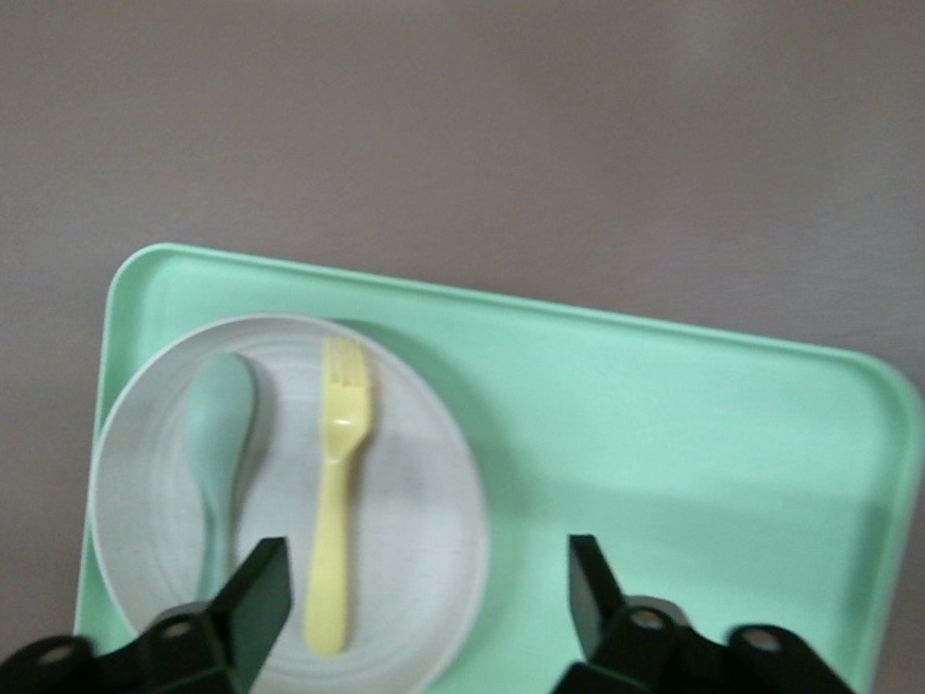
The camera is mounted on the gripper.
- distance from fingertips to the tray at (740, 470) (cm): 15.3
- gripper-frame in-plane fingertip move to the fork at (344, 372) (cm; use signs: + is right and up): -4.5, 3.8
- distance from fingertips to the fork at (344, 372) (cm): 11.7
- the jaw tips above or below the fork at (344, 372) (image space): below
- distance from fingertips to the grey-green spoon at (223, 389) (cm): 15.0
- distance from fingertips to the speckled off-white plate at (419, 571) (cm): 11.7
